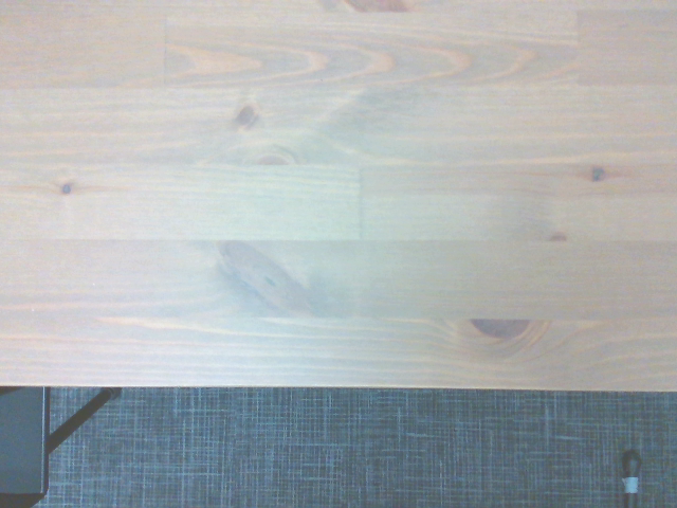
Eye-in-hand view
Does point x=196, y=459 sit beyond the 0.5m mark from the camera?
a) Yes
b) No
a
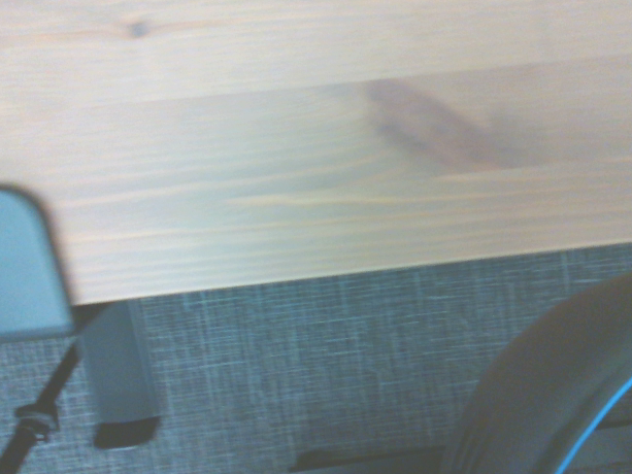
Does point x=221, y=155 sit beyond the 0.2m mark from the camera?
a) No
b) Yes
b
